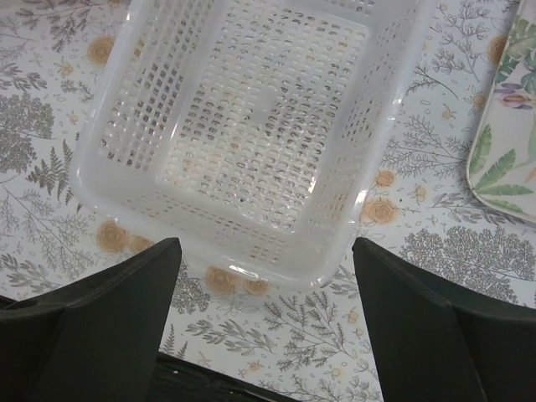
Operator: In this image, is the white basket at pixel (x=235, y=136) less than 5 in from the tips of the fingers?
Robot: no
